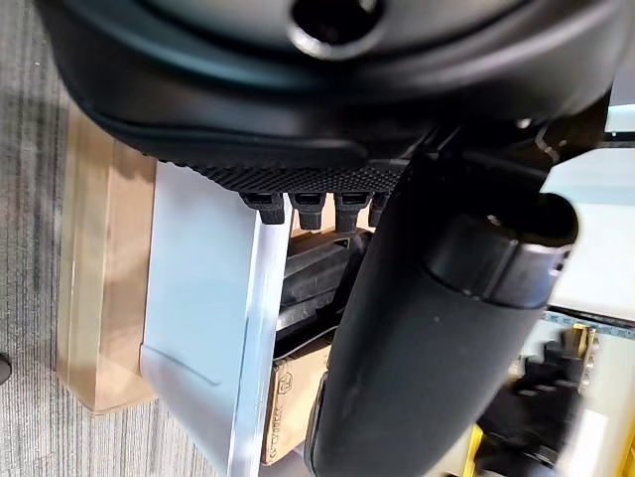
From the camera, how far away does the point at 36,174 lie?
0.456 metres

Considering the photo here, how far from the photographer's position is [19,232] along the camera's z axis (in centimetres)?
45.2

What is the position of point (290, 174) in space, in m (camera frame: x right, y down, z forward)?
(-0.012, -0.022, 0.088)

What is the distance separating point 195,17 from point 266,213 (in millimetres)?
113

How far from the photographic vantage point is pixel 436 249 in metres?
0.055

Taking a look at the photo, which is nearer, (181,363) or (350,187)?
(350,187)

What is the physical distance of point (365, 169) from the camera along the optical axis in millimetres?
81

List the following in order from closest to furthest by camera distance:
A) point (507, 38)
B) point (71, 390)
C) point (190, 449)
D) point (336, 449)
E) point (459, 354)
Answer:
point (507, 38)
point (459, 354)
point (336, 449)
point (71, 390)
point (190, 449)

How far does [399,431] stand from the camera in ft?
0.252

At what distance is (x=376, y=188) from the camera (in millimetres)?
95

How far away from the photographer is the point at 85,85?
52mm

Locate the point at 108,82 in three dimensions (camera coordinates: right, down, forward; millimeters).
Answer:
(-37, -28, 50)

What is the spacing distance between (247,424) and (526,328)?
297mm

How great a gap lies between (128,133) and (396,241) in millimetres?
57

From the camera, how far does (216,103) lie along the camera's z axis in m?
0.051

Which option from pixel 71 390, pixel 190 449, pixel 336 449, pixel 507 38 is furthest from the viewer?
pixel 190 449

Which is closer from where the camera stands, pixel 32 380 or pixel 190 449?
pixel 32 380

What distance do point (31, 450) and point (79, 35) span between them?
0.778 m

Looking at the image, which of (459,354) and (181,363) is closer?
(459,354)

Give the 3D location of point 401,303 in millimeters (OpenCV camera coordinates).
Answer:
(14, 11, 61)

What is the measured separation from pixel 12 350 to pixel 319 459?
632 mm

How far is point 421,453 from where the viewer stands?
80mm

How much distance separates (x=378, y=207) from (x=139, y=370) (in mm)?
502
